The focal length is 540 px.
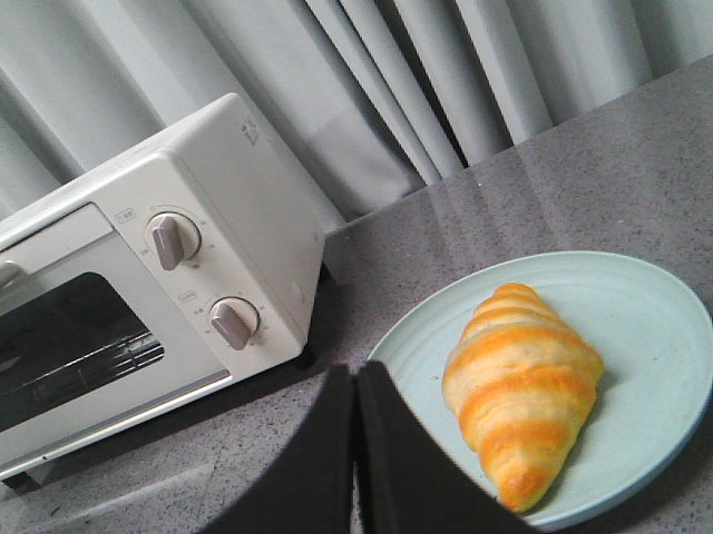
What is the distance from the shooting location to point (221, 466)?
366 mm

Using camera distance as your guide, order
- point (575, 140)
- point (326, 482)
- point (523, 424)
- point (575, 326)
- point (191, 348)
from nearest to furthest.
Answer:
point (326, 482)
point (523, 424)
point (575, 326)
point (191, 348)
point (575, 140)

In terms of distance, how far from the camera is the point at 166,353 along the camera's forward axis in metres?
0.38

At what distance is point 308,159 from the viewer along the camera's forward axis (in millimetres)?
597

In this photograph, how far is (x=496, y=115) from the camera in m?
0.55

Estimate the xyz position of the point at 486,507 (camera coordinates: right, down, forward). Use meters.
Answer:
(0.015, 0.030, 0.065)

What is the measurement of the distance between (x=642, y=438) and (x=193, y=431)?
0.31 m

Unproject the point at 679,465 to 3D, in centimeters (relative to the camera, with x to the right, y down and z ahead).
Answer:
(13.3, 8.8, 22.9)

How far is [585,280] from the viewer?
0.34 meters

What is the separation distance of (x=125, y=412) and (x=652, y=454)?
0.35 meters

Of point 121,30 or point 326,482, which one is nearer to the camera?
point 326,482

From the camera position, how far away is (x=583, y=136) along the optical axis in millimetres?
511

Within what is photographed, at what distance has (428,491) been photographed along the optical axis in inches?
2.70

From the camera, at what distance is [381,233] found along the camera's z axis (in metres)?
0.55

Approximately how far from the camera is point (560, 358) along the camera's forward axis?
10.11 inches

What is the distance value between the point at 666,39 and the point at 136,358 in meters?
0.56

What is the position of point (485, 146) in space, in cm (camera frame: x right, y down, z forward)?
(12.6, -11.1, 55.6)

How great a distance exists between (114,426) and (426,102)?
39.5 centimetres

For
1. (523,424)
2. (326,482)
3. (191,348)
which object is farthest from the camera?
(191,348)

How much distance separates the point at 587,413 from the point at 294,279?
0.713ft

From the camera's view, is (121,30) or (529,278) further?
(121,30)

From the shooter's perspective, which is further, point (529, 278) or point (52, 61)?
point (52, 61)

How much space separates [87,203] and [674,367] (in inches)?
12.91
